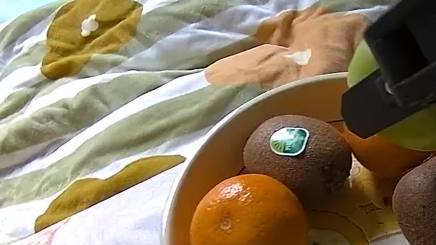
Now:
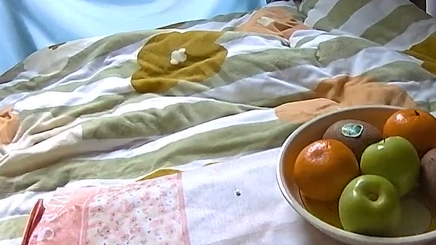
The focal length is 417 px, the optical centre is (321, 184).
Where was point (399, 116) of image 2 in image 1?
hidden
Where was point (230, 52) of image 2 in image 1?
[146, 8]
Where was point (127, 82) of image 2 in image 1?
[37, 70]
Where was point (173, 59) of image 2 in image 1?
[84, 31]
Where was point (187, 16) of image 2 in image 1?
out of view
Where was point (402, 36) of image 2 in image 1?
out of view
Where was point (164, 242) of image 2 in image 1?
out of view
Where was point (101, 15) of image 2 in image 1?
out of view
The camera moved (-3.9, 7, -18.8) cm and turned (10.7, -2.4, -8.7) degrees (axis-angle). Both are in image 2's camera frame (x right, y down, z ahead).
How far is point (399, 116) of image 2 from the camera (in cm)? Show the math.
Same point in image 1: hidden, so can't triangulate
Depth by eye ≈ 41.0 cm
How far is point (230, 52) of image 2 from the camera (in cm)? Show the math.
Same point in image 1: (146, 8)
Lens distortion: too large to triangulate
Depth by eye ≈ 94.2 cm
